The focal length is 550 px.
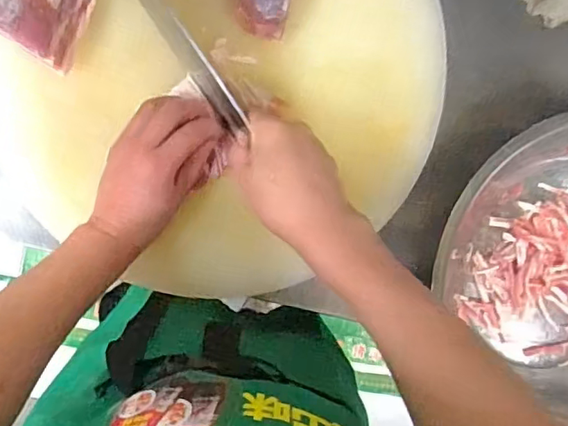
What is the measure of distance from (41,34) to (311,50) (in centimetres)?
24.9

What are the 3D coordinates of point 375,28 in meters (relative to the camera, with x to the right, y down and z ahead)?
(0.090, -0.181, 0.559)

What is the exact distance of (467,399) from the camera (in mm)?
363

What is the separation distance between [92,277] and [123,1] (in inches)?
10.44

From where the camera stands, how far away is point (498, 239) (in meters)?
0.669

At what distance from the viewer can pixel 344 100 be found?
555 mm

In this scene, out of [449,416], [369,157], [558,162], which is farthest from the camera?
[558,162]

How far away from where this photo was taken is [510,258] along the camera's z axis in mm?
667

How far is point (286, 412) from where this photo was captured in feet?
1.123

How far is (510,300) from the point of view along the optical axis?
0.663 m

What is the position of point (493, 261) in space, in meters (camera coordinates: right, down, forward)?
(0.250, 0.059, 0.666)

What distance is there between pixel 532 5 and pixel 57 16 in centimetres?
53.1

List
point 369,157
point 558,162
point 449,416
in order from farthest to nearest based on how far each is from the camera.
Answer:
point 558,162 > point 369,157 > point 449,416

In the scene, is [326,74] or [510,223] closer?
[326,74]

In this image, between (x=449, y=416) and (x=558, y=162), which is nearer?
(x=449, y=416)

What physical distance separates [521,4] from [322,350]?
0.473 meters

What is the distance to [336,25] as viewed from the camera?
0.557m

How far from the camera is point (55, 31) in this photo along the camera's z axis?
0.473 metres

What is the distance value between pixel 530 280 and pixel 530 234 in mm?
55

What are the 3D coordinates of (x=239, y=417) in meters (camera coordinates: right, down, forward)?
(-0.027, 0.124, 0.326)

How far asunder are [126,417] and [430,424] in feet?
0.676

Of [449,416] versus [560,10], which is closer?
[449,416]

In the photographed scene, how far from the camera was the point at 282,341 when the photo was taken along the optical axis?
0.632 m
